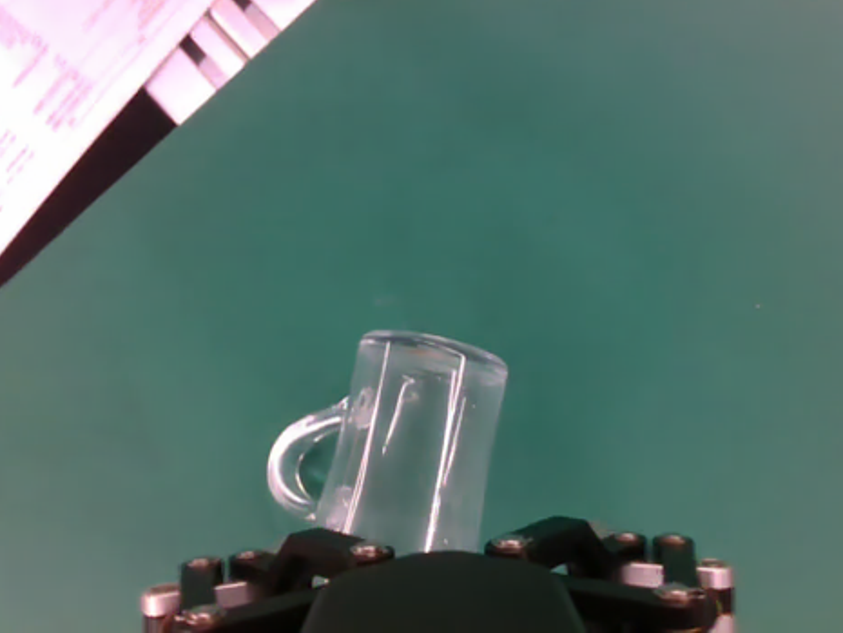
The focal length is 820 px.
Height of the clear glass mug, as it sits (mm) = 51
